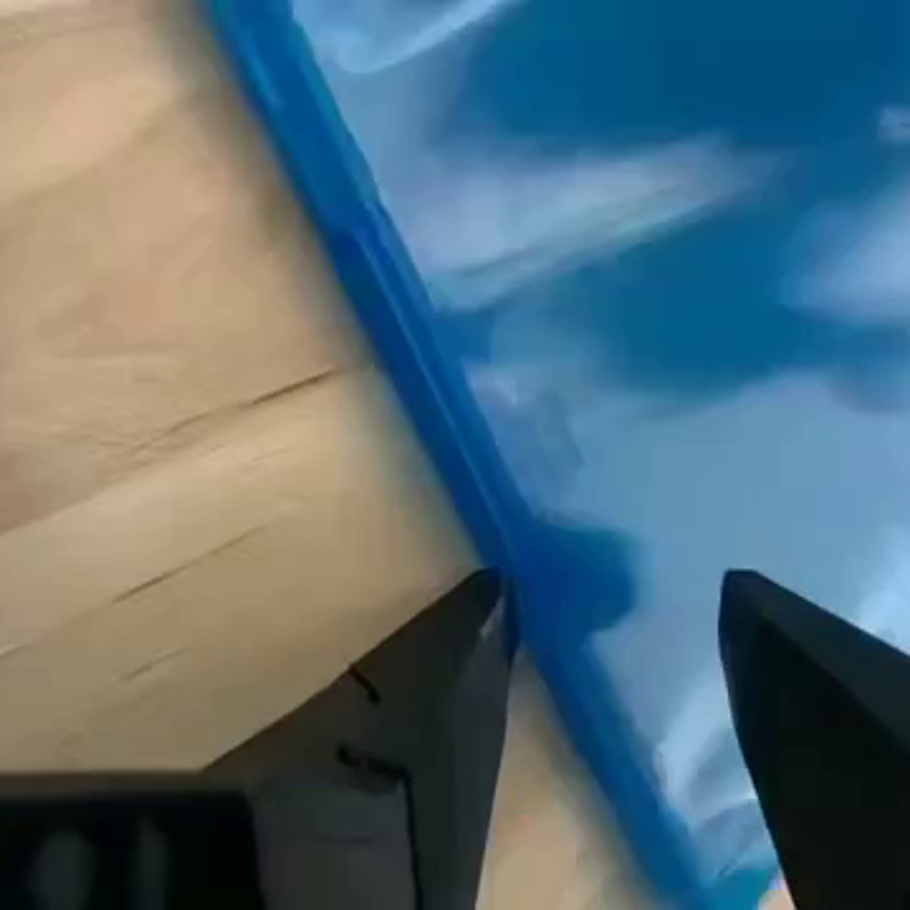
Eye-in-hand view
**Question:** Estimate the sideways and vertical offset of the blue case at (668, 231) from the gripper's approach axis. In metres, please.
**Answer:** 0.009 to the right; 0.046 up

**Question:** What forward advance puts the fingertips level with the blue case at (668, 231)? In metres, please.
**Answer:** 0.030

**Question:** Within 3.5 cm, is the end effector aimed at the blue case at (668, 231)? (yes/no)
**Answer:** No.

